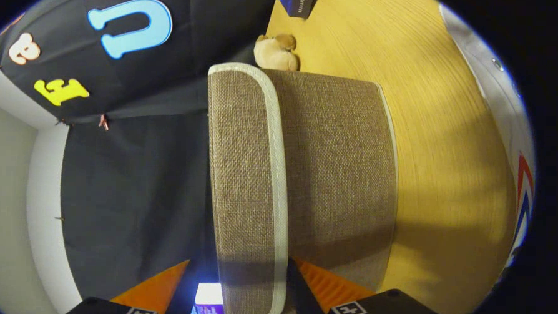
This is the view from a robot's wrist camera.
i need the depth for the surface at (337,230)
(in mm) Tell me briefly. The distance from the camera to the surface at (337,230) is 149mm.
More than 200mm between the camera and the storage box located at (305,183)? no
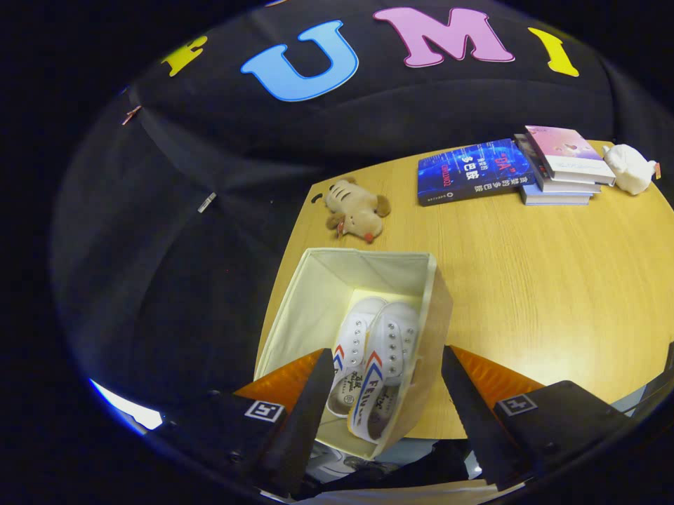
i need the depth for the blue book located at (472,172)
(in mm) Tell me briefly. The distance from the camera to the blue book located at (472,172) is 408mm.
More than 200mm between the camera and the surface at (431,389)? yes
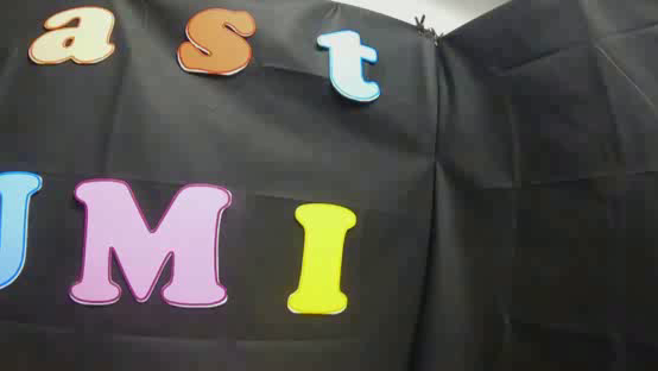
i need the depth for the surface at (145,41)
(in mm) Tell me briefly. The distance from the camera to the surface at (145,41) is 911mm.
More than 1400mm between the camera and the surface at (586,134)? no
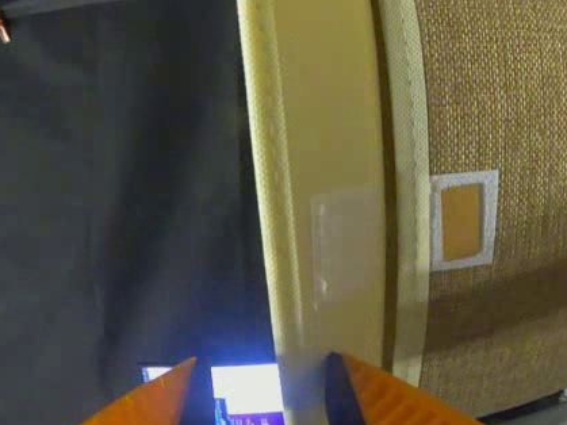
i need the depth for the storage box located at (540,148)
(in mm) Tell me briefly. The distance from the camera to the storage box located at (540,148) is 122mm.
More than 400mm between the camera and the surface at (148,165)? yes
